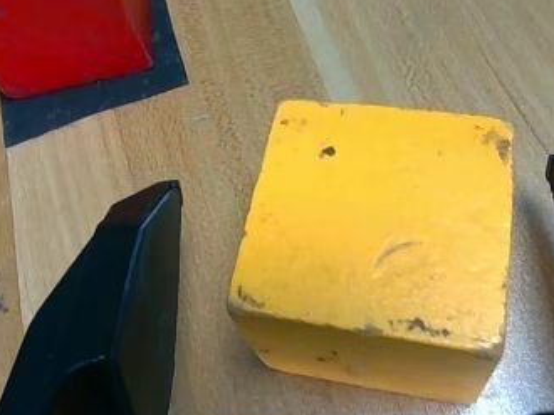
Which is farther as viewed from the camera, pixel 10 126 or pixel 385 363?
pixel 10 126

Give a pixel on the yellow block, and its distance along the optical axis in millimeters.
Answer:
(373, 246), 102 millimeters

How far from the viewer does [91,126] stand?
0.16m

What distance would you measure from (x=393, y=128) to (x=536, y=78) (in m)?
0.05

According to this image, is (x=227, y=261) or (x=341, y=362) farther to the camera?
(x=227, y=261)

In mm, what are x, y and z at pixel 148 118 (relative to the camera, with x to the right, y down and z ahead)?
(-31, -22, 161)

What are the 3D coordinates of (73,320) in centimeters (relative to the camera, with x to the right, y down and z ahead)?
(-2.6, 1.4, 8.5)

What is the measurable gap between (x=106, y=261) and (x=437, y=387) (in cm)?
6.0

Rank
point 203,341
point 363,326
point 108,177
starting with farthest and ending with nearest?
1. point 108,177
2. point 203,341
3. point 363,326

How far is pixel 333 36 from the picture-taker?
6.31 inches

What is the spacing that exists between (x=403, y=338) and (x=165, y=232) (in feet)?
0.14

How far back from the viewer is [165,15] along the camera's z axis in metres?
0.18

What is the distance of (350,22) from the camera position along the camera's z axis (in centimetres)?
16.1

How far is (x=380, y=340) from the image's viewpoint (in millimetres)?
98

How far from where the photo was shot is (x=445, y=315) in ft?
0.32

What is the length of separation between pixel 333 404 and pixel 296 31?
0.295 feet

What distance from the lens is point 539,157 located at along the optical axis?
0.14 metres

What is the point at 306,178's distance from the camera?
0.356 feet
